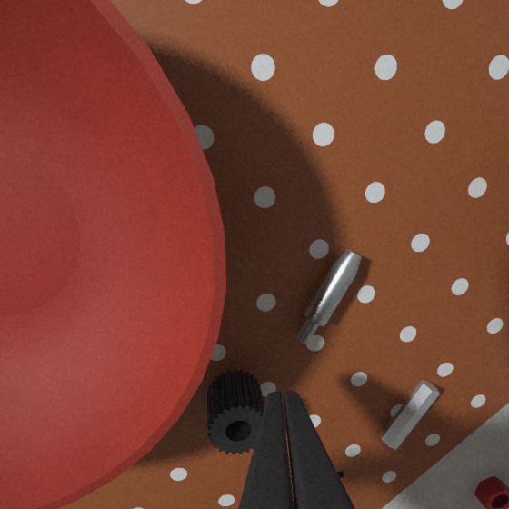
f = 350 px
Distance of the driver bit from the gripper fingertips? 8.6 centimeters
Please find the distance between the nut and the gripper's fingertips. 17.0 centimeters
Please say distance from gripper finger tip until the plug. 4.3 centimeters
Horizontal alignment with the gear requires moving which way, left or right? left
